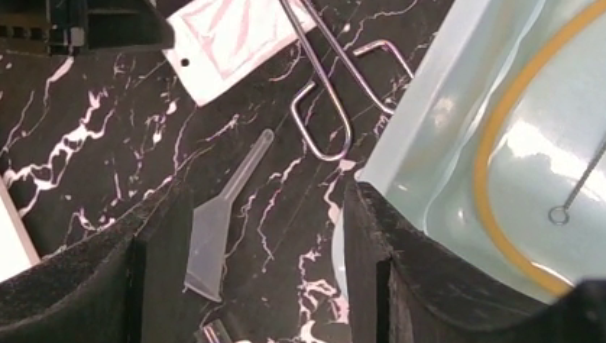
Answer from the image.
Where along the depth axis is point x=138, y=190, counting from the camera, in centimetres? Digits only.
42.4
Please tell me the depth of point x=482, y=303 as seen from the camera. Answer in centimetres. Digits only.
7.6
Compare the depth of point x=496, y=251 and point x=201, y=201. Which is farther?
point x=201, y=201
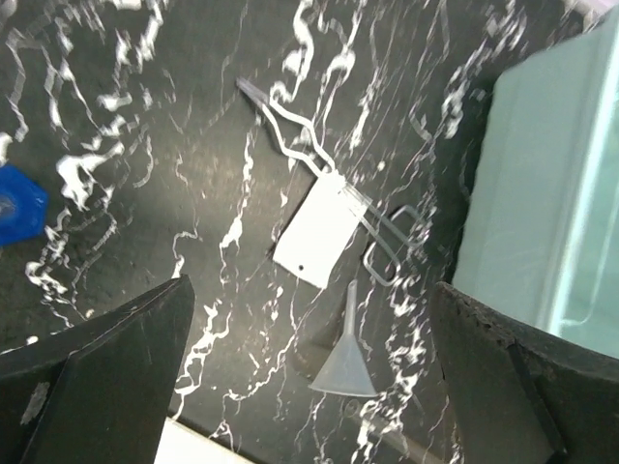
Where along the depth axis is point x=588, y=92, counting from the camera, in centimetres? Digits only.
31.4
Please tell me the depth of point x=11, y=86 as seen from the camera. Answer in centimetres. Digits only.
29.3
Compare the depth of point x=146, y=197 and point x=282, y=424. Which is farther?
point x=282, y=424
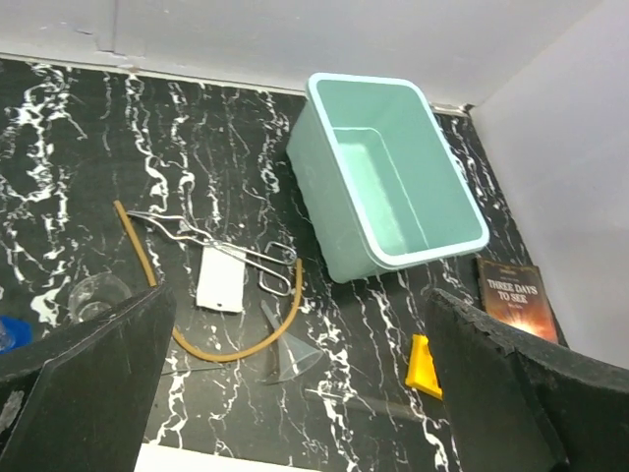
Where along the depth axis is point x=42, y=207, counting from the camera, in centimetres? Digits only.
49.3
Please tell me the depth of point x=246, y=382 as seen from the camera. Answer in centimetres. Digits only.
51.5
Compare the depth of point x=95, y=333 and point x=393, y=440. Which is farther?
point x=393, y=440
